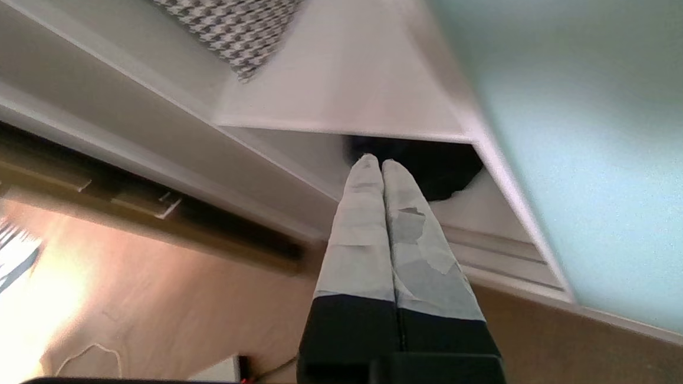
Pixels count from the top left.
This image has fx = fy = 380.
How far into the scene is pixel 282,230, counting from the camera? 42.0 inches.
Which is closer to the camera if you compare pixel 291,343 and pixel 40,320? Should be pixel 291,343.
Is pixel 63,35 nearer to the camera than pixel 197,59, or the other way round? That's pixel 63,35.
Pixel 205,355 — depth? Somewhere near 48.1 inches.
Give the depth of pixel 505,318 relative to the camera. It's about 31.5 inches away.
